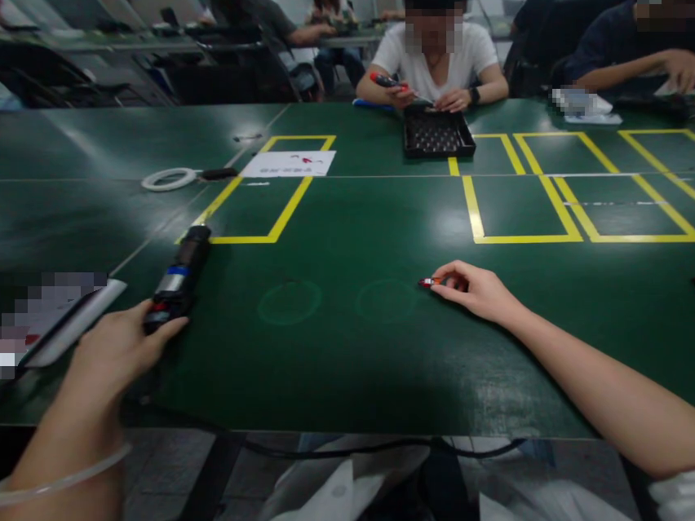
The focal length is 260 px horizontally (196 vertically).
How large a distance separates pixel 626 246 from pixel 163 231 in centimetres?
86.9

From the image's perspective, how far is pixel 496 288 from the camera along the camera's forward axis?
272mm

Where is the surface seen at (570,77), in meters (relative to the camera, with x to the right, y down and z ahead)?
(0.738, -0.830, 0.696)

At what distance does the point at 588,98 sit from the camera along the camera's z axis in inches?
26.06

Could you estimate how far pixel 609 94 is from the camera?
0.661 metres

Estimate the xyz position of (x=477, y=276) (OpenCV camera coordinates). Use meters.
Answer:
(0.159, 0.026, 0.289)

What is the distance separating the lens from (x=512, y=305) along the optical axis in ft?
0.856

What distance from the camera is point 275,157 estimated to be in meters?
0.794

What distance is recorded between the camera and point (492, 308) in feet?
0.889

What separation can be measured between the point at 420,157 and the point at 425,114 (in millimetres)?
360

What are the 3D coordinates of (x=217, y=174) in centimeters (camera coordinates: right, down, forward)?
(-30.8, -28.9, 77.5)

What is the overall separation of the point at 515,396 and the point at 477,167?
2.047ft

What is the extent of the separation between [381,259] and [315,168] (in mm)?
428

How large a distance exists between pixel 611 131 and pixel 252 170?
1.038 metres

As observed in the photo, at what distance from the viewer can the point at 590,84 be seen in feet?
2.205

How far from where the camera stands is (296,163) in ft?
2.447

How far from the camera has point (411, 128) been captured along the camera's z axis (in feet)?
2.521
